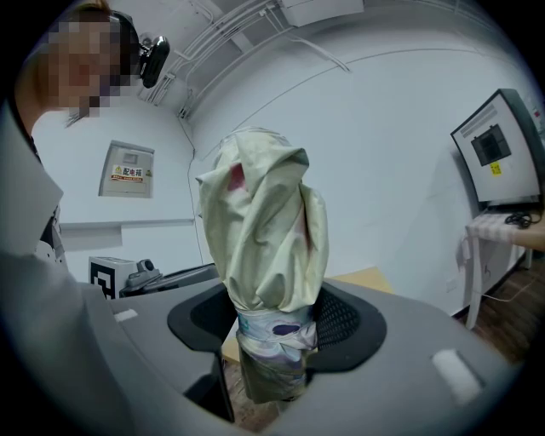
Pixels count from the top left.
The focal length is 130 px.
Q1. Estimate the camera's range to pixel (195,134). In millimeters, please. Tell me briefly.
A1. From where the picture was taken, pixel (195,134) is about 1371 millimeters away.

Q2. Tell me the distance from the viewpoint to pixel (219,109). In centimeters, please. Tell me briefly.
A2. The camera sees pixel (219,109) at a depth of 116.9 centimeters.

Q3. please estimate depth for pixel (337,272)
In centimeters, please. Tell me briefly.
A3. From the viewpoint of this photo, pixel (337,272) is 68.4 centimeters away.

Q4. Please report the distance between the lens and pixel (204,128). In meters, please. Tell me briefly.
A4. The camera sees pixel (204,128) at a depth of 1.278 meters.

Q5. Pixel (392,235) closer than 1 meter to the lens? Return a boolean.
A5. true

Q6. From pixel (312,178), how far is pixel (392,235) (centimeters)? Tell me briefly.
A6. A straight line from pixel (312,178) to pixel (392,235) would be 56.9 centimeters long.

